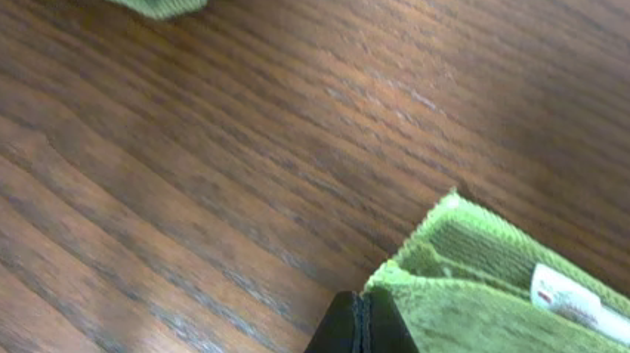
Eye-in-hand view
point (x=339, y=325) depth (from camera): 0.077m.
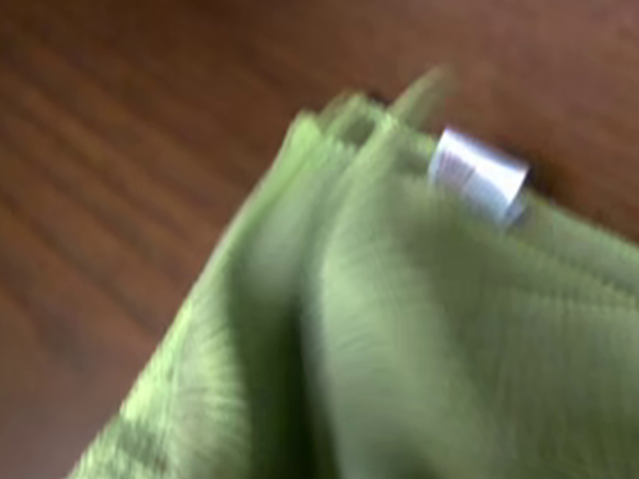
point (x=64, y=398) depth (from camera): 0.195m.
